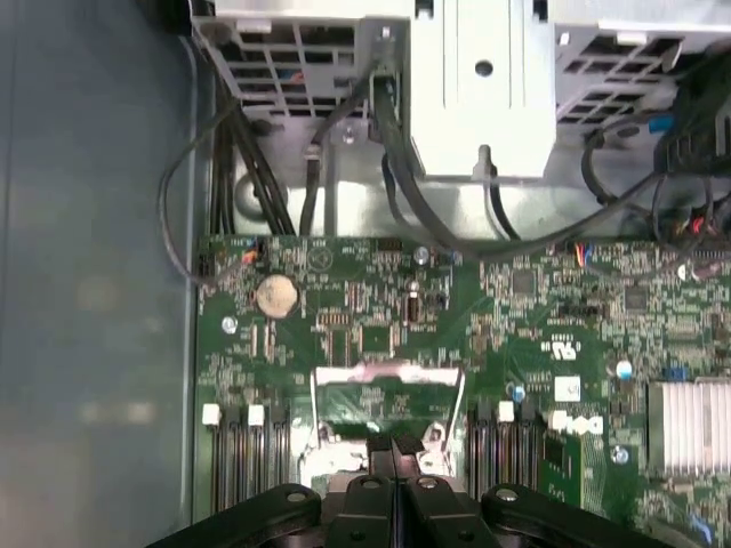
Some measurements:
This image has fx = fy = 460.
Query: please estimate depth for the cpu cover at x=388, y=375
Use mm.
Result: Estimated at 224 mm.
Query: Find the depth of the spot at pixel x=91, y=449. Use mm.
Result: The spot at pixel x=91, y=449 sits about 138 mm away.
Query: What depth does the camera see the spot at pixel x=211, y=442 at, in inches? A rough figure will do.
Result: It's 9 in away.
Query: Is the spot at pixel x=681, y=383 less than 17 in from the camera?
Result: yes
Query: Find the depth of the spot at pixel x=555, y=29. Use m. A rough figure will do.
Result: The spot at pixel x=555, y=29 sits about 0.15 m away.
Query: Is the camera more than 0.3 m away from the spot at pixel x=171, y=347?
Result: no
